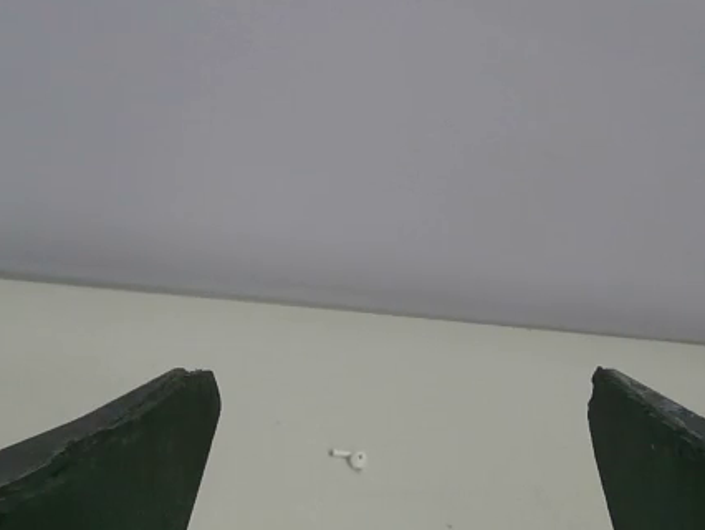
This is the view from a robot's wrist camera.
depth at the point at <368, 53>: 0.614 meters
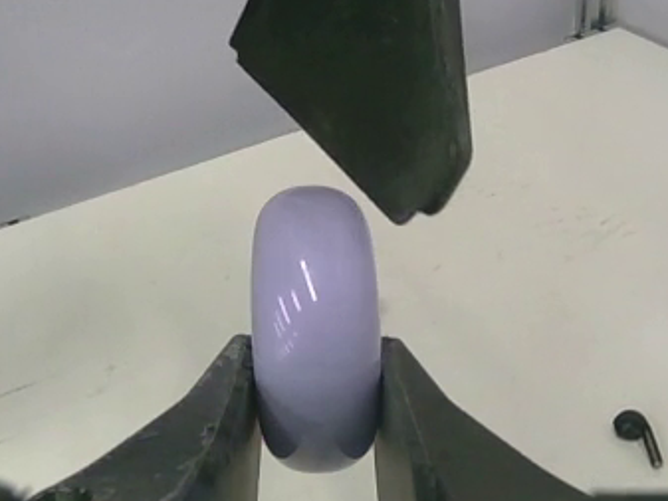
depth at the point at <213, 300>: 0.533 meters
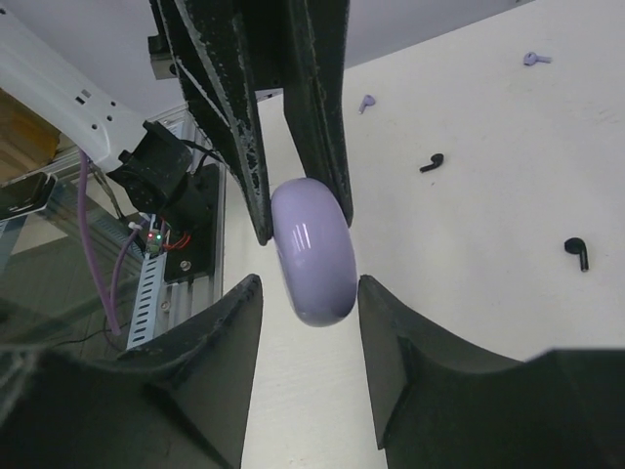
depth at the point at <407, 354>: 0.077 meters
